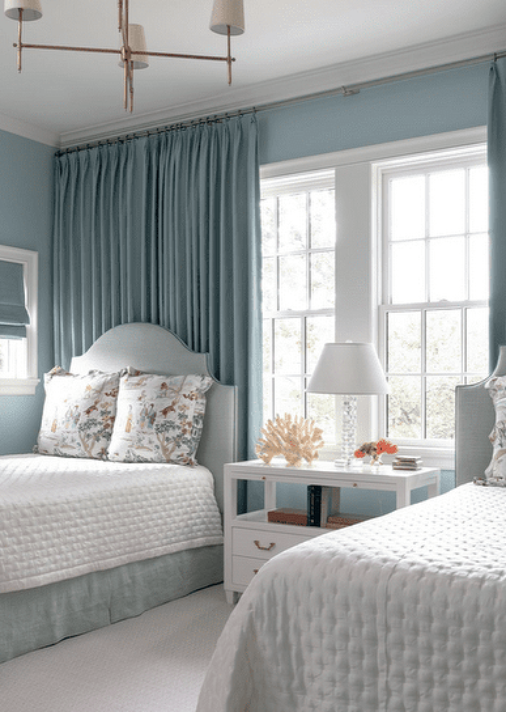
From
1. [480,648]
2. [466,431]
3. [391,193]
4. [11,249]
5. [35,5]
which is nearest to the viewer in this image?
[480,648]

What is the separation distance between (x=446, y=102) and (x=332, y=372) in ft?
4.68

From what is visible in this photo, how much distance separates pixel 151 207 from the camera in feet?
15.4

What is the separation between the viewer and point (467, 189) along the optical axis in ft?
12.5

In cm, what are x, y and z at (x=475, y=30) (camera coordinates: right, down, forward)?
(102, -148, 354)

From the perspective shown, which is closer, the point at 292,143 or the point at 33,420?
the point at 292,143

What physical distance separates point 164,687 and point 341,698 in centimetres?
119

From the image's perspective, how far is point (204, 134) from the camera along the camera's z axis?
176 inches

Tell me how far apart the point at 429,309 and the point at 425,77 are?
1.13 metres

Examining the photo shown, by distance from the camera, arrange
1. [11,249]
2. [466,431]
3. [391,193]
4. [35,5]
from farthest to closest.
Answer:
[11,249], [391,193], [466,431], [35,5]

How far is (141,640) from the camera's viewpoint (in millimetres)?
3140

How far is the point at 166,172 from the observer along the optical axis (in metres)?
4.62

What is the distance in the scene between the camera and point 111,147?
4.92 m

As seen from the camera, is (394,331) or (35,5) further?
(394,331)

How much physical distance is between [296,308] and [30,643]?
2213 mm

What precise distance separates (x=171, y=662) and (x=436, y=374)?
1860 mm

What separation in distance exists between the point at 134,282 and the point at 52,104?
112 cm

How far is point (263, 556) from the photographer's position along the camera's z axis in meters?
3.57

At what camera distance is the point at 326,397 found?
13.7ft

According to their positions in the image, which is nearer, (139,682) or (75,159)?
(139,682)

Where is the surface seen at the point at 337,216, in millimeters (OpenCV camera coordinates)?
(446, -729, 4061)

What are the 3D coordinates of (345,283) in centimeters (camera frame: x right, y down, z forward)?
(49, -38, 404)

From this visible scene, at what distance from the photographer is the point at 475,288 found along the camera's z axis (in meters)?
3.75
